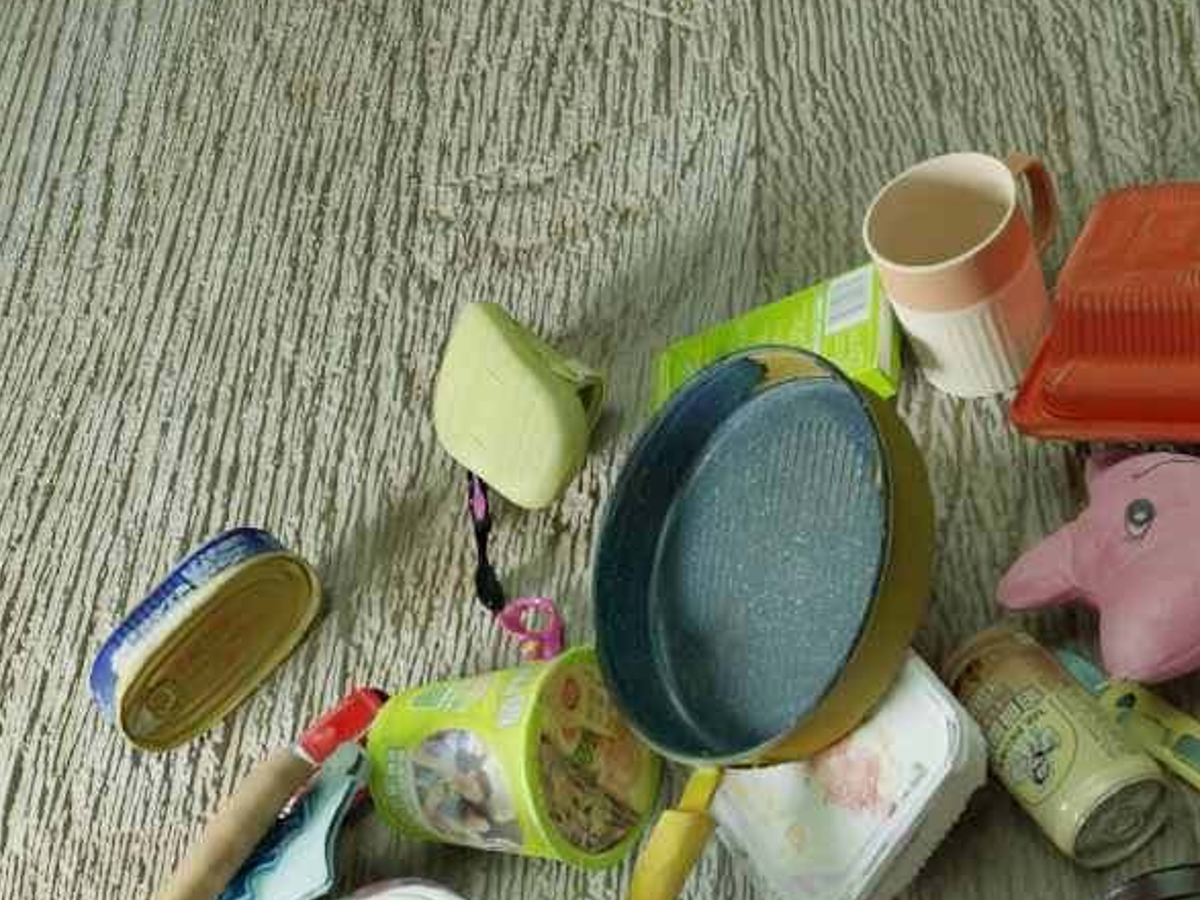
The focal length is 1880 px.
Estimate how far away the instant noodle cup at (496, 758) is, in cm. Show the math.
Edge pixels: (369, 758), (657, 758)
Physical size: about 14.8 cm
Apparent size = 657 - 369 = 288 px
Distance = focal length * physical size / apparent size = 1880 * 14.8 / 288 = 96.6 cm
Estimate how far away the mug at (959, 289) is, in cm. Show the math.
Edge pixels: (959, 152), (959, 398)
Physical size: about 13.3 cm
Apparent size = 398 - 152 = 246 px
Distance = focal length * physical size / apparent size = 1880 * 13.3 / 246 = 101.6 cm
